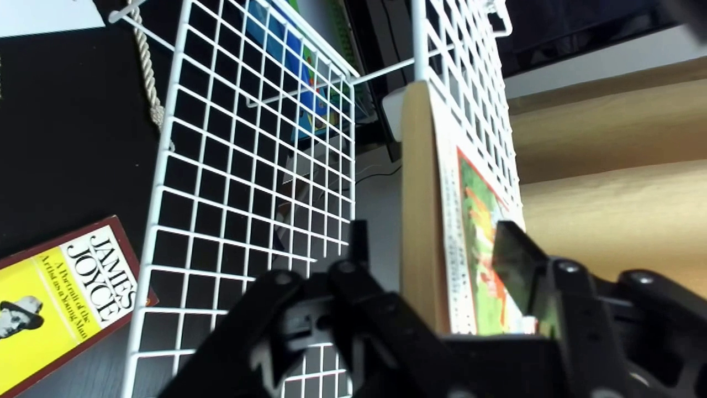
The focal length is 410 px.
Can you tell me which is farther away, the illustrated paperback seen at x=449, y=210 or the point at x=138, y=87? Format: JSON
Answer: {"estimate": "point at x=138, y=87"}
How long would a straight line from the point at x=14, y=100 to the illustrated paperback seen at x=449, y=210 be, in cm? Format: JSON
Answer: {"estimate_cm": 41.9}
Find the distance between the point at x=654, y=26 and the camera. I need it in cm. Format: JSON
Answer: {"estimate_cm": 73.6}
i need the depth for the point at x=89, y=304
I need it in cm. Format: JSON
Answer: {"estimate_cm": 38.2}
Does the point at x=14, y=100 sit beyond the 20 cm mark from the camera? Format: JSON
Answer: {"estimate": true}
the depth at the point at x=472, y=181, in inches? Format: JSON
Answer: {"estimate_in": 7.1}
